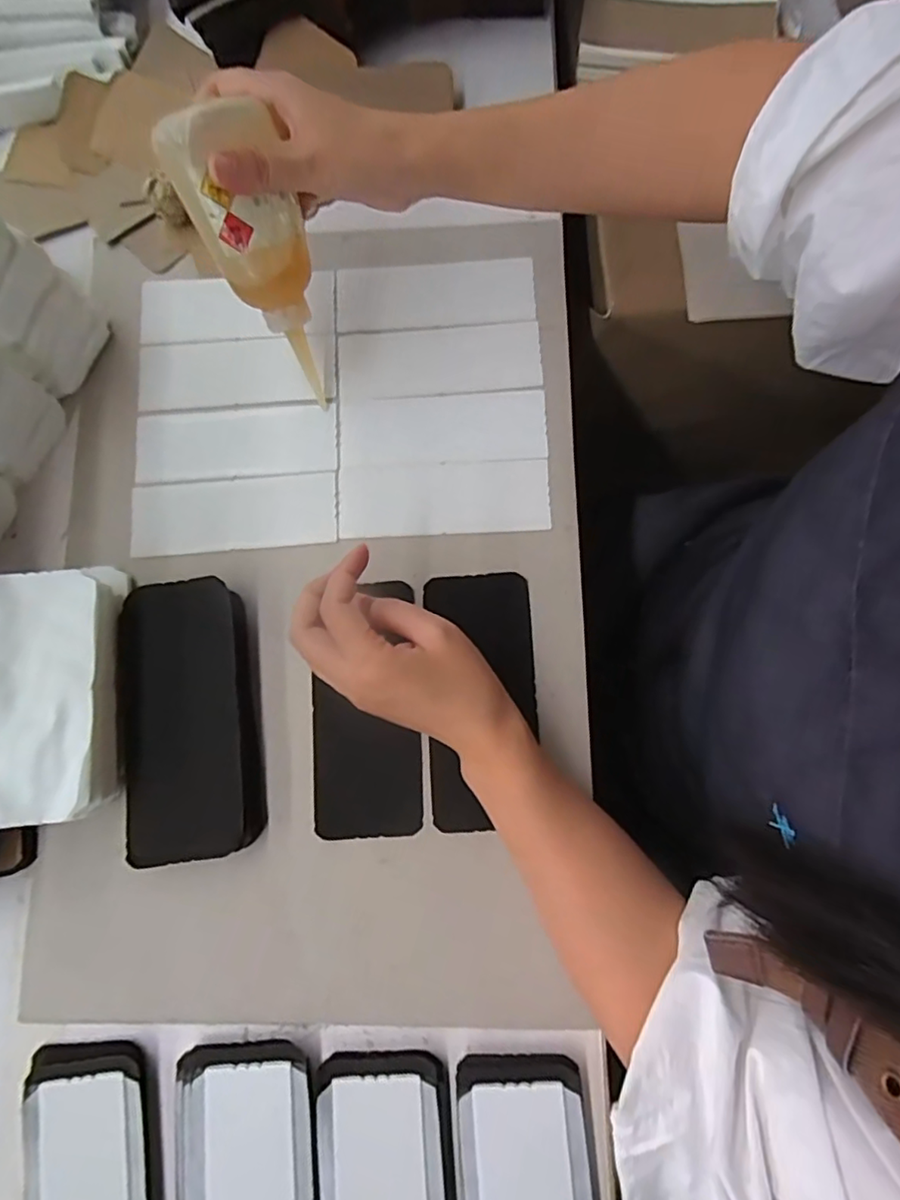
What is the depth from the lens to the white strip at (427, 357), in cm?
44.1
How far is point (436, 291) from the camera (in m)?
0.447
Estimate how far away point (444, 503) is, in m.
0.421
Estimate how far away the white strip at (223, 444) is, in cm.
43.4
